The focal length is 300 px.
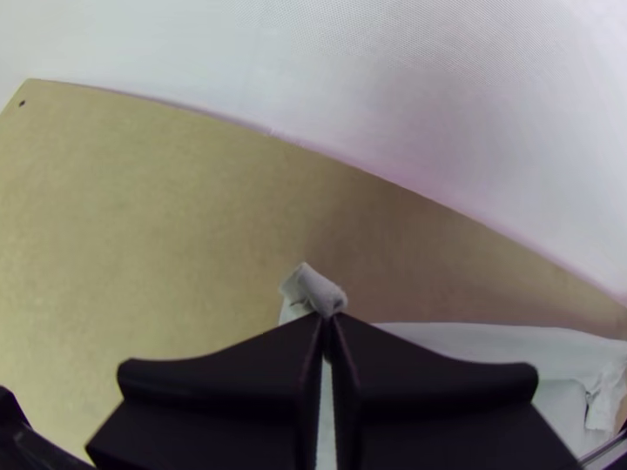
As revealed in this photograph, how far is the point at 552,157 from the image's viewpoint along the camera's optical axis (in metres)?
0.166

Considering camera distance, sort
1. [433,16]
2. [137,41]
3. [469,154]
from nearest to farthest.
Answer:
[433,16] < [137,41] < [469,154]

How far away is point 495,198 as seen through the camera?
8.89 inches

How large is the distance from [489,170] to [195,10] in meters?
0.227

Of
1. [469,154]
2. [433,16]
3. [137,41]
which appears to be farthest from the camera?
[469,154]

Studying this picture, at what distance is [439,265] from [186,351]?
0.175 metres

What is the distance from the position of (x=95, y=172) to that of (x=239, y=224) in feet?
0.330

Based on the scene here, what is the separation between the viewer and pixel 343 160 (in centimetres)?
21.0

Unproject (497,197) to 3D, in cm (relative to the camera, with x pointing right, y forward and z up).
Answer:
(15.8, 22.4, 3.3)

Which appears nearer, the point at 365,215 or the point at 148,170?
the point at 148,170

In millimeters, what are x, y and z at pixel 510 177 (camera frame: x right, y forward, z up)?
(156, 199, 46)

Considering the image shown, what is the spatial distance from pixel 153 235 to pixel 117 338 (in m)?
0.060

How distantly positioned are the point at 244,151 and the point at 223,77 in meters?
0.051

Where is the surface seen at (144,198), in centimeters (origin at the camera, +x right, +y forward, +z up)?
(-9.8, 15.4, 2.2)

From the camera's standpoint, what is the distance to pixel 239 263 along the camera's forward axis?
6.36 inches

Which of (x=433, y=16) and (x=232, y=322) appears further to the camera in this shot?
(x=232, y=322)

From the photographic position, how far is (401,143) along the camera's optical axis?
0.197 meters

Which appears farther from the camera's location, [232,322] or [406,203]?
[406,203]

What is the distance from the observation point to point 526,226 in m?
0.248

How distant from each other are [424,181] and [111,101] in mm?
246

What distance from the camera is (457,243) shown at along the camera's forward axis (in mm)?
219

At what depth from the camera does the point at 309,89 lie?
169 mm

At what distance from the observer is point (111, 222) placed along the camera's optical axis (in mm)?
143
